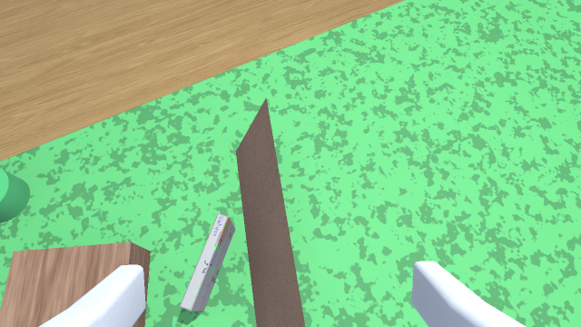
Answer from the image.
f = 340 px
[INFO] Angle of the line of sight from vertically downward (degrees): 24
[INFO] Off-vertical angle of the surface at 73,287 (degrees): 90
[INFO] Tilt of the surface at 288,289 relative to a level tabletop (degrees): 68
